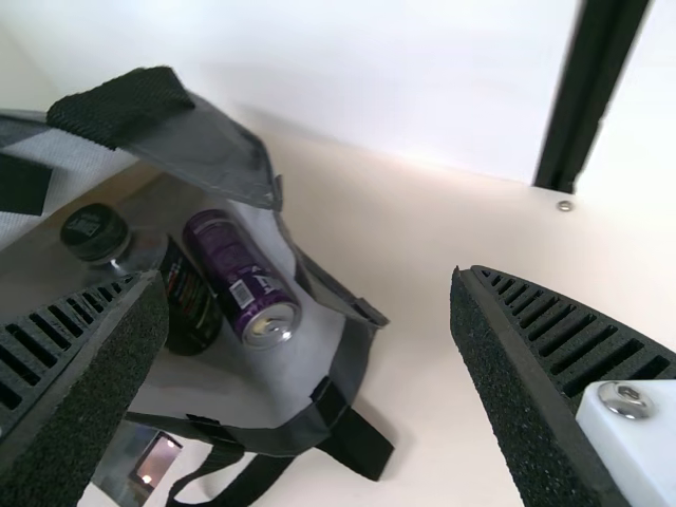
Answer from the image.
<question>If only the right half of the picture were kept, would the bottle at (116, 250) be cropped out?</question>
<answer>yes</answer>
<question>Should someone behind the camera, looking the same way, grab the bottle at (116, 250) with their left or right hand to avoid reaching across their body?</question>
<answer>left</answer>
